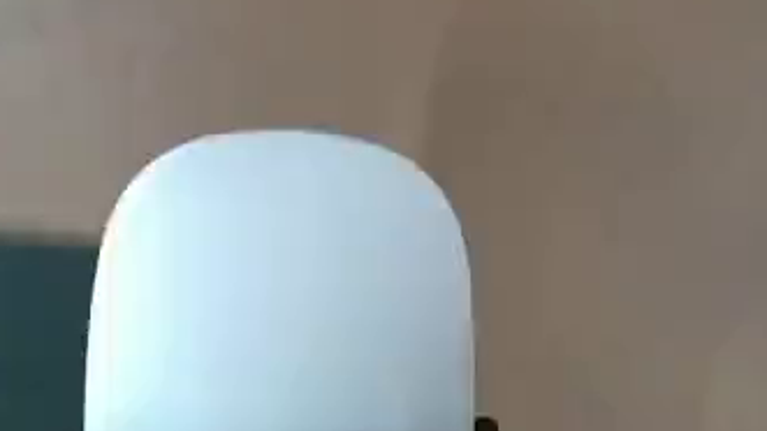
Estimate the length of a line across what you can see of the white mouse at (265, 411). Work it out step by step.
Actual size ≈ 5.6 cm
Opposite edges: (86, 411), (471, 411)
Size in pixels = 471 - 86 = 385 px
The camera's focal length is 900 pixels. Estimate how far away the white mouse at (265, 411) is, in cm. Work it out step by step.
Depth = focal length · actual size / size in pixels = 900 · 5.6 / 385 = 13.1 cm
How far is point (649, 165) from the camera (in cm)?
18.4
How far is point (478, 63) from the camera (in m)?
0.184
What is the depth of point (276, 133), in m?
0.133
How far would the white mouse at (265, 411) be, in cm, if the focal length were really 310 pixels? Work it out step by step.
Depth = focal length · actual size / size in pixels = 310 · 5.6 / 385 = 4.5 cm
